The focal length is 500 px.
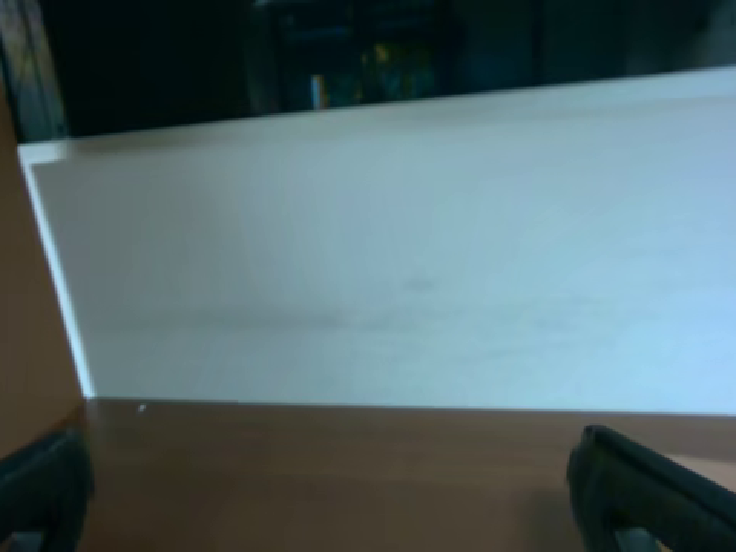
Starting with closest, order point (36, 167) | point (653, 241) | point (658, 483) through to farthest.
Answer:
point (658, 483) < point (653, 241) < point (36, 167)

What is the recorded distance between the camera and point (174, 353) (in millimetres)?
689

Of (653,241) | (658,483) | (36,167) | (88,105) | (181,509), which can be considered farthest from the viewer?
(88,105)

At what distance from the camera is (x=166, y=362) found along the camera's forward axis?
2.285 ft

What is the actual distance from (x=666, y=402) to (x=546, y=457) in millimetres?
187

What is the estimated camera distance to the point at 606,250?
572 millimetres

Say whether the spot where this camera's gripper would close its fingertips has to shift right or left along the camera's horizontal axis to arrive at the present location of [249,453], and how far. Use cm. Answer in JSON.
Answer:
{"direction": "left", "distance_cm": 13.5}

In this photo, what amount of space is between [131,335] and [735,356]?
764 mm

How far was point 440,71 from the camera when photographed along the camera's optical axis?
2.161 ft

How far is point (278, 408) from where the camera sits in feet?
2.23

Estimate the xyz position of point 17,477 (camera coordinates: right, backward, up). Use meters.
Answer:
(-0.053, -0.071, -0.030)

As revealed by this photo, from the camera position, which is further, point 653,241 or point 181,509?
point 653,241

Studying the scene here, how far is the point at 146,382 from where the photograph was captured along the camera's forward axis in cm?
71.1

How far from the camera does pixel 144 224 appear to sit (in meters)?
0.64

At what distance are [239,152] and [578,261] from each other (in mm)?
415

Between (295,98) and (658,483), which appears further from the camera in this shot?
(295,98)

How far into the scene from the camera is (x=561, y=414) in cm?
62.6

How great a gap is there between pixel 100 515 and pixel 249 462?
15.9 centimetres

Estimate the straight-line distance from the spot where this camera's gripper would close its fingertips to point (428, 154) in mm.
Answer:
506

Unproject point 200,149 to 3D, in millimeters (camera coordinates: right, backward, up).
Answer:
(-207, -599, 155)

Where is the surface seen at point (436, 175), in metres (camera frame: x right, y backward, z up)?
(0.076, -0.571, 0.114)

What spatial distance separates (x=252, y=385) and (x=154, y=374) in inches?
5.93

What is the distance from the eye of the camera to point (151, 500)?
20.02 inches

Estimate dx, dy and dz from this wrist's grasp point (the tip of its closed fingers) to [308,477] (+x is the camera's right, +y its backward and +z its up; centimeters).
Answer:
(-5.8, -44.0, -18.5)

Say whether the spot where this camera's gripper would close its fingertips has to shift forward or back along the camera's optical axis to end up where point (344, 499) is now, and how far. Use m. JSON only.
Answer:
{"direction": "forward", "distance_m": 0.403}

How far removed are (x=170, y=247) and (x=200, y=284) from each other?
6.1cm

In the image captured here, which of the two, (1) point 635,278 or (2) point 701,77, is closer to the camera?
(2) point 701,77
